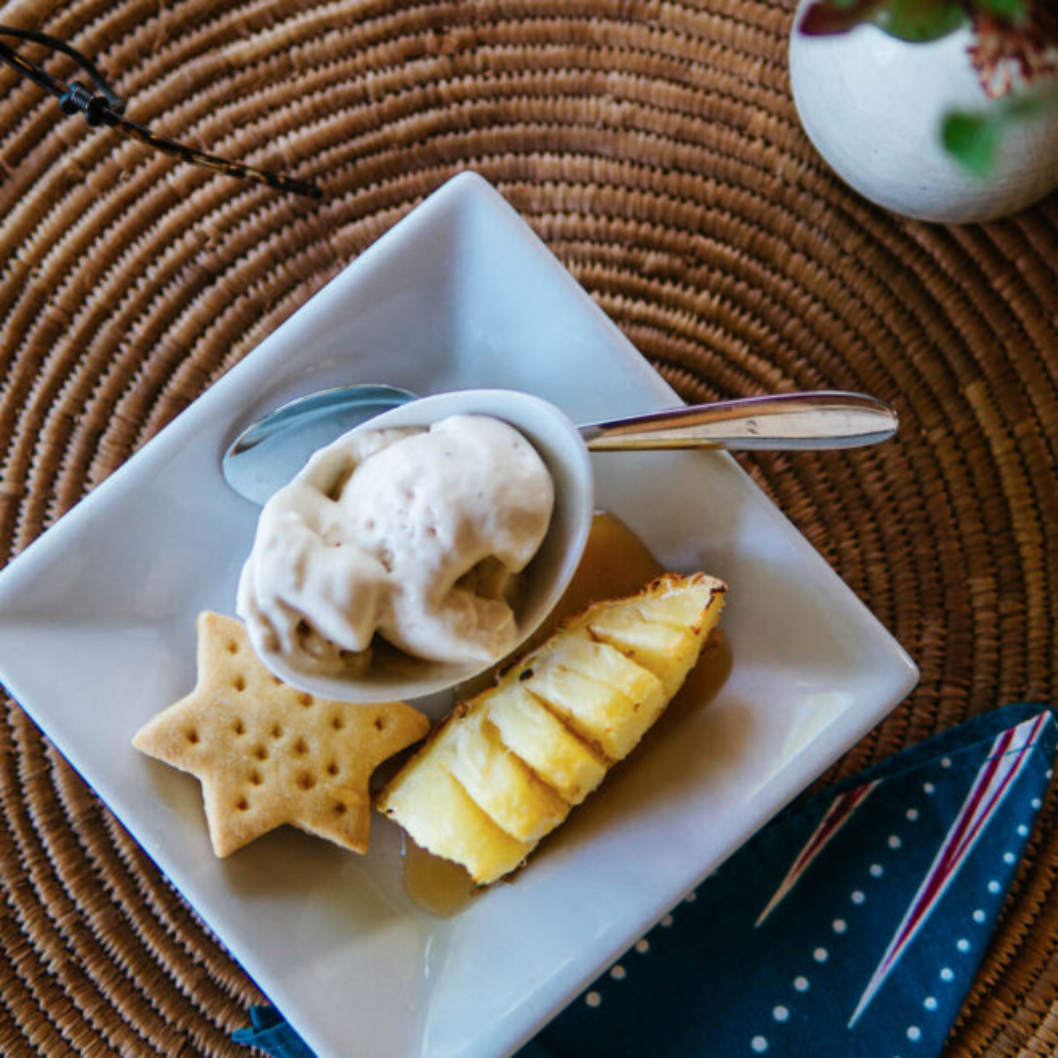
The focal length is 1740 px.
Query: Tell me the actual length of the sliced pineapple at (551, 726). Measure in cm. Roughly is fine. Number only.
Result: 10
Query: Could you tell me the width of the sliced pineapple at (551, 726)? Measure in cm. Roughly is fine. Number only.
Result: 4
Query: wondering how long the metal spoon is
Measure in cm. Roughly is fine. Number only.
Result: 18
Query: What width must the gripper clear to close on the scoop of ice cream? Measure in cm. Roughly is fine. Number only.
Result: 6
